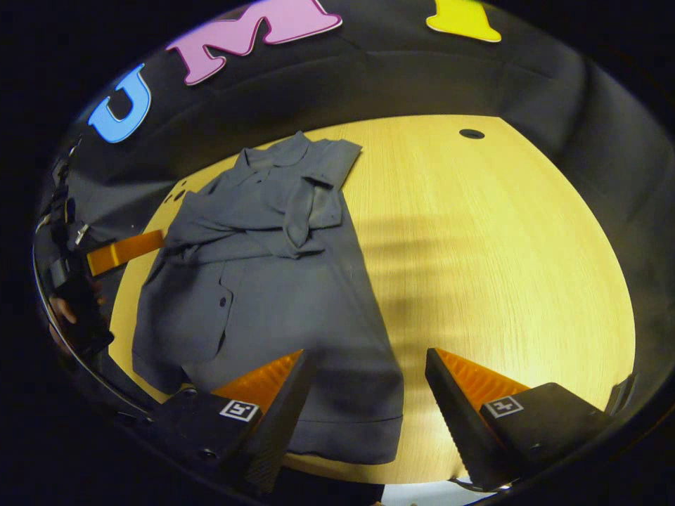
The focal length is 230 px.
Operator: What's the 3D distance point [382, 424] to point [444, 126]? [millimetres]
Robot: Roughly 593 millimetres
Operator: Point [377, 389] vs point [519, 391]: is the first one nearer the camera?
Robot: No
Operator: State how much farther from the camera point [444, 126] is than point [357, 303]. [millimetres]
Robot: Roughly 172 millimetres
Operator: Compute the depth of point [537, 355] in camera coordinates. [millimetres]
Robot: Roughly 128 millimetres
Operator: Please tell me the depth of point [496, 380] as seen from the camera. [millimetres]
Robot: Roughly 76 millimetres
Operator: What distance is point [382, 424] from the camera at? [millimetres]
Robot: Roughly 139 millimetres
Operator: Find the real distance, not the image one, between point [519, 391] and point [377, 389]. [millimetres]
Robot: Roughly 132 millimetres
